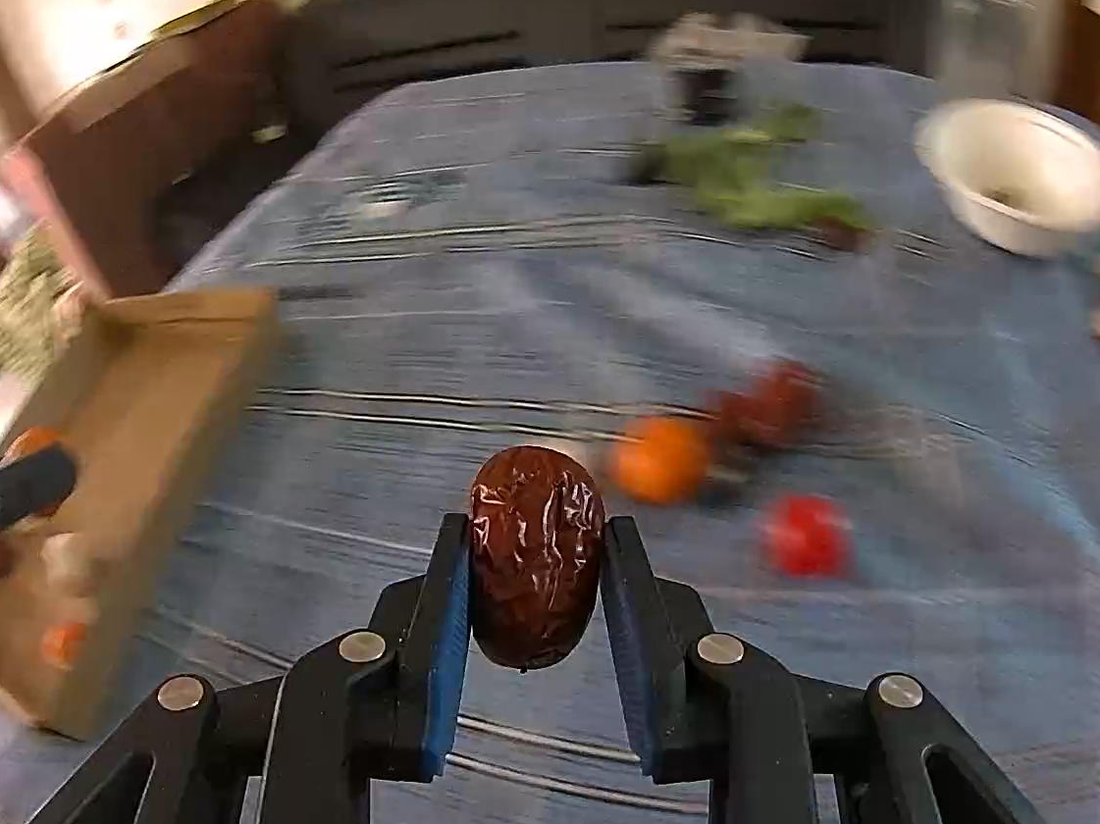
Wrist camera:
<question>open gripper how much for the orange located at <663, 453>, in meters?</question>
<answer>0.041m</answer>
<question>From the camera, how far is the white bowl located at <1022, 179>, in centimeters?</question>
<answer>32.3cm</answer>
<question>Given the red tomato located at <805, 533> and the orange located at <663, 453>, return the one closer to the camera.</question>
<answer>the red tomato</answer>
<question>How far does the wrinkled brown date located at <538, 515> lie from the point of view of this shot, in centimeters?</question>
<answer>11.1cm</answer>
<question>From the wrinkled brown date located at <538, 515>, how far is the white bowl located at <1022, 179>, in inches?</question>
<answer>18.1in</answer>
